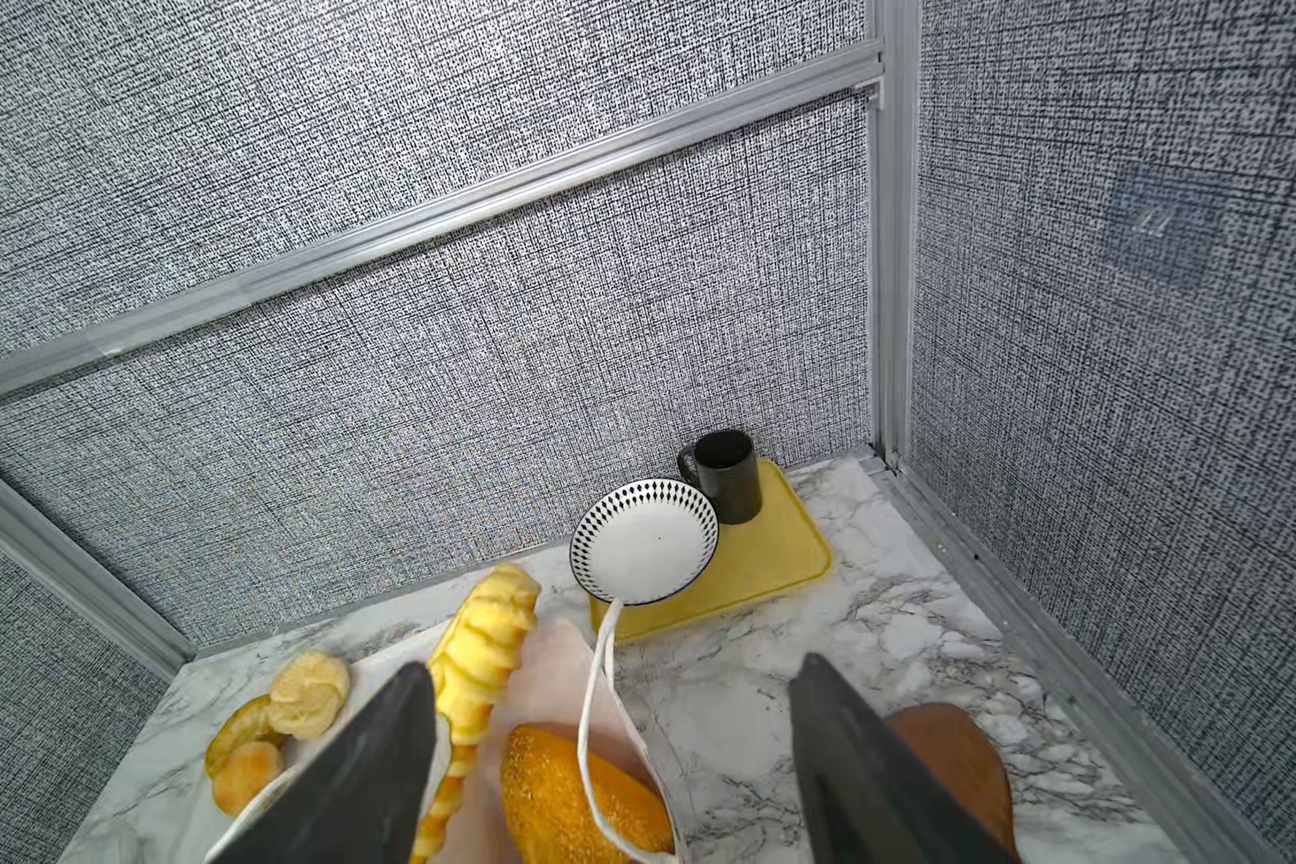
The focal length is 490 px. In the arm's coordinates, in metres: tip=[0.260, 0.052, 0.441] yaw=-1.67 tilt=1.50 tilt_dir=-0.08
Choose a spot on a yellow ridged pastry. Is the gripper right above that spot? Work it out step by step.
Yellow ridged pastry: at (473, 660)
Where the gripper would land: below the picture
Gap right in the picture ~ -0.124 m
Gap up in the picture ~ 0.118 m
Picture right, in the arm's axes = (cos(yaw), sin(yaw)) = (cos(-1.67), sin(-1.67)) = (-0.099, -0.995)
Picture up, in the arm's axes = (-sin(yaw), cos(yaw)) = (0.995, -0.099)
Move = gap right * picture right + gap up * picture up = -0.124 * (-0.099, -0.995) + 0.118 * (0.995, -0.099) = (0.130, 0.112) m
Goal = tip + move = (0.260, 0.052) + (0.130, 0.112) = (0.390, 0.164) m
Distance to move = sqrt(0.130**2 + 0.112**2) = 0.172 m
Lined up (within 0.02 m)? 0.172 >= 0.02, so no
